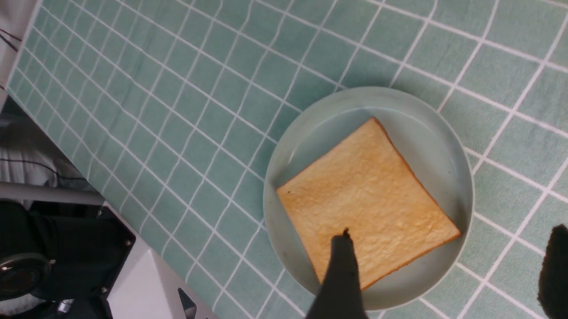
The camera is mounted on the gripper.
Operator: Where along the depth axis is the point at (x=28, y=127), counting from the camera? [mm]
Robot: 1214mm.
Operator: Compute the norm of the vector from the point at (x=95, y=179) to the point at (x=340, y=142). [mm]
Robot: 391mm.
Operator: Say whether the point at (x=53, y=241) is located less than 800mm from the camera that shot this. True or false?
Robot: True.
